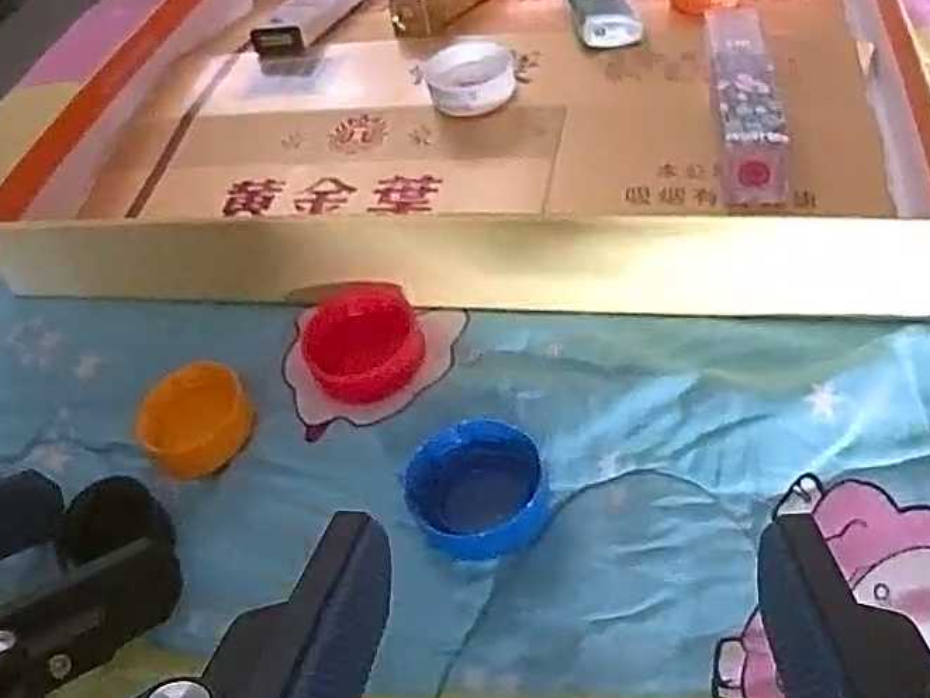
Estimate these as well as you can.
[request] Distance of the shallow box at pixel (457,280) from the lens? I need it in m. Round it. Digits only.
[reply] 0.22
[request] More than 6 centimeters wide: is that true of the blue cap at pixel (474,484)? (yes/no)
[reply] No.
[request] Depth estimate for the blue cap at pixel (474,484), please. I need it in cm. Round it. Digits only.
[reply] 19
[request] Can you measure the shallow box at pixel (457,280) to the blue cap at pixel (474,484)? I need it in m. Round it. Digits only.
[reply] 0.06
